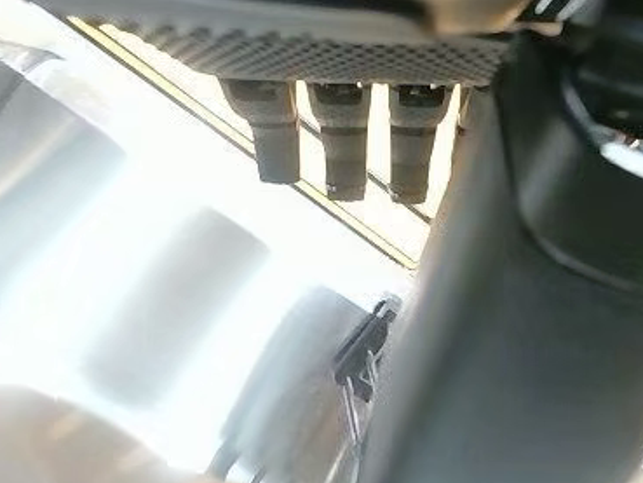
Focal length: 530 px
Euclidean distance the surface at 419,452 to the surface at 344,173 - 11 centimeters.
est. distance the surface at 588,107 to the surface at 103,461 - 8 centimeters.
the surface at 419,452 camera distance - 7 centimeters.
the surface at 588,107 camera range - 5 centimeters.
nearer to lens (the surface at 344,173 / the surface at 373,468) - The surface at 373,468.
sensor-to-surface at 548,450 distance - 6 centimeters.
